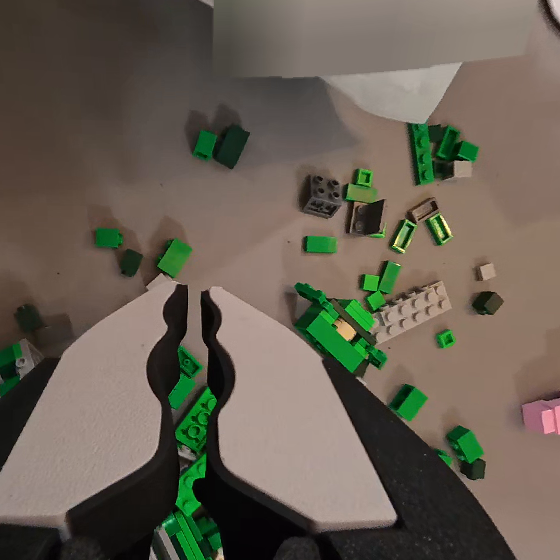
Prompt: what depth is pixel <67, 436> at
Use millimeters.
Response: 66 mm.

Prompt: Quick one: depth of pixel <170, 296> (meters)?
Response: 0.11 m.

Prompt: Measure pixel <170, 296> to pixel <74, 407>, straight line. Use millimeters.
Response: 46 mm.

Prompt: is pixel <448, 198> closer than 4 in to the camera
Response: No.

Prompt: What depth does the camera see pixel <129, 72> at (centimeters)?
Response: 19 cm.

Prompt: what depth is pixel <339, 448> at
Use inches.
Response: 3 in.

